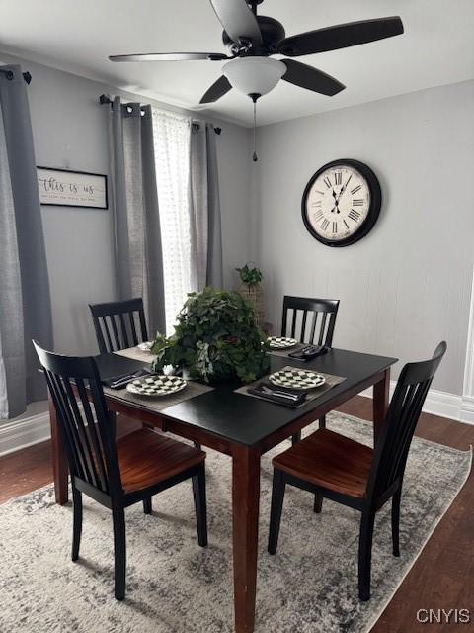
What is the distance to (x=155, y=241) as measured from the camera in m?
3.49

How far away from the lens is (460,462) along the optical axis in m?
2.70

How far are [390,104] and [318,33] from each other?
2.10m

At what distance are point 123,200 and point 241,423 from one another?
2254mm

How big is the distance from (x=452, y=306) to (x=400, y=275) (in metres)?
0.47

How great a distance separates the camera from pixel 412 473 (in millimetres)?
2590

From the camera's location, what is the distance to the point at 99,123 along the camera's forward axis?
10.4 feet

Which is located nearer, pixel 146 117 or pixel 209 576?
pixel 209 576

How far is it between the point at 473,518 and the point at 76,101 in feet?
11.4

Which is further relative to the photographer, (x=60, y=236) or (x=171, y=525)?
(x=60, y=236)

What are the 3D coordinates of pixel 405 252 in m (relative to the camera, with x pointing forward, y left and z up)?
(3.54, -1.35, 0.51)

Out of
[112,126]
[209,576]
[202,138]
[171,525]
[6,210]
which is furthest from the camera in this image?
[202,138]

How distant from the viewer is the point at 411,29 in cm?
234

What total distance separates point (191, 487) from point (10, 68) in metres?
2.63

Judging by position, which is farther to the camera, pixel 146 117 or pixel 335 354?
pixel 146 117

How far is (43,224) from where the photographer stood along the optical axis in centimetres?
293

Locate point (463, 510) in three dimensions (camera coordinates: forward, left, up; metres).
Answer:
(2.24, -1.15, -0.99)

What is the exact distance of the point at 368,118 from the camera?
142 inches

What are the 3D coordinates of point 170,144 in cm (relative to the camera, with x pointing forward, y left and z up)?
(369, 56, 144)

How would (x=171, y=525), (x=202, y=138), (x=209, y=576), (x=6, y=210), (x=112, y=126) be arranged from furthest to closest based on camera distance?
(x=202, y=138)
(x=112, y=126)
(x=6, y=210)
(x=171, y=525)
(x=209, y=576)

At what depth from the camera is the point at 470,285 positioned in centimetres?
326

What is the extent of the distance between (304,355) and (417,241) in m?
1.72

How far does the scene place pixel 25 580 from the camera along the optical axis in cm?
177
